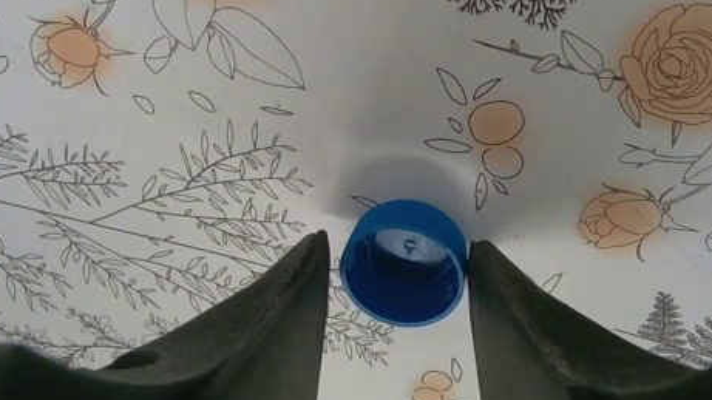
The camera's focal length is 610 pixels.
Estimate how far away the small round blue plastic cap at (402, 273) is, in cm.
15.9
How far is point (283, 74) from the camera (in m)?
0.14
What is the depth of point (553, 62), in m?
0.13
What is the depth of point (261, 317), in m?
0.09
